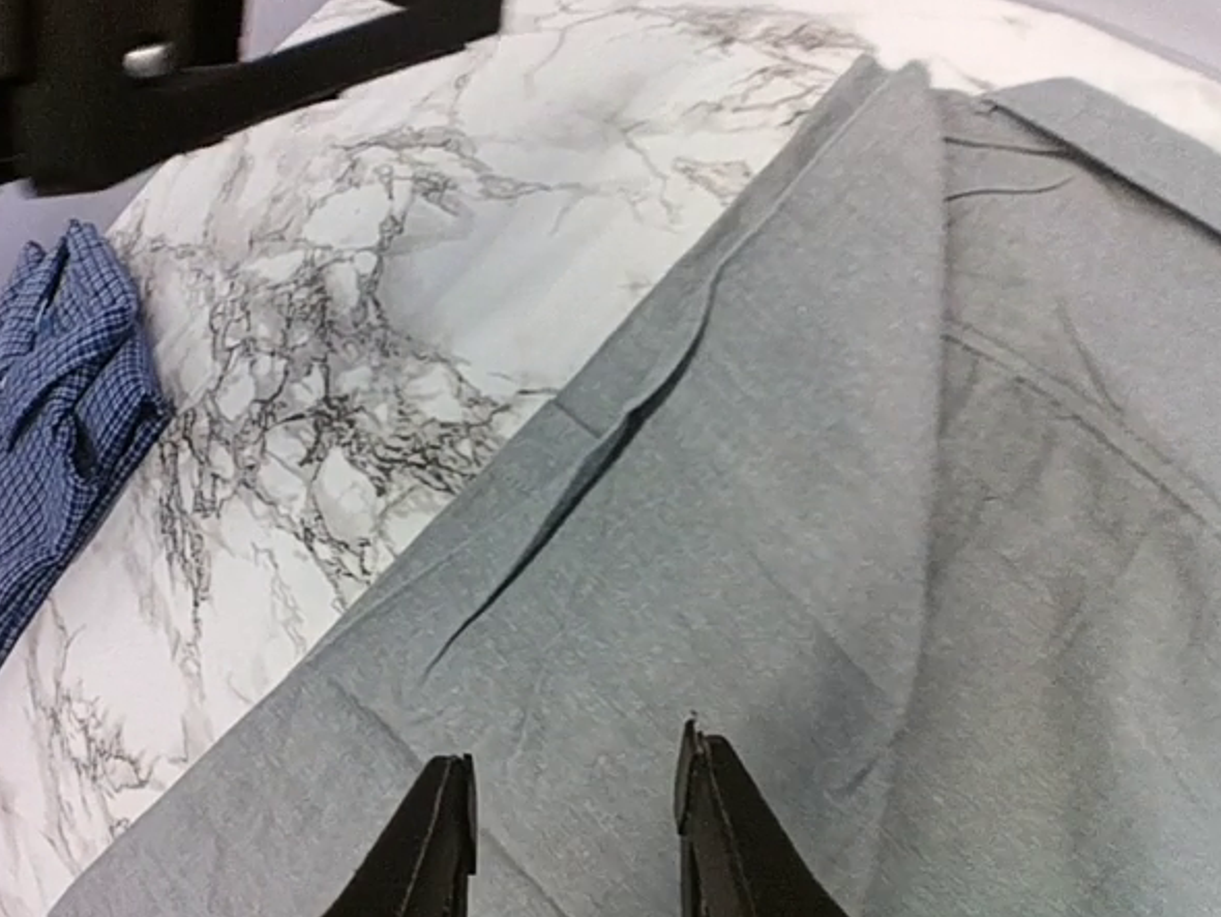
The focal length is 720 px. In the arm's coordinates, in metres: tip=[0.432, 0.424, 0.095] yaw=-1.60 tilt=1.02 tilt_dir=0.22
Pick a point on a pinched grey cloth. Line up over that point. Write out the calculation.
Pinched grey cloth: at (872, 504)
Where the gripper would land: (671, 787)
Offset right in the image ≈ 0.055 m
Offset up in the image ≈ 0.059 m
Image right, in the arm's axes = (cos(yaw), sin(yaw)) = (cos(-1.60), sin(-1.60)) = (-0.029, -1.000)
Image up, in the arm's axes = (-sin(yaw), cos(yaw)) = (1.000, -0.029)
Move = offset right × image right + offset up × image up = 0.055 × (-0.029, -1.000) + 0.059 × (1.000, -0.029) = (0.057, -0.057) m
New position = tip + move = (0.432, 0.424) + (0.057, -0.057) = (0.489, 0.367) m
Distance to move = √(0.057² + (-0.057)²) = 0.081 m
Lined up before moving (within 0.02 m)? 0.081 ≥ 0.02, so no
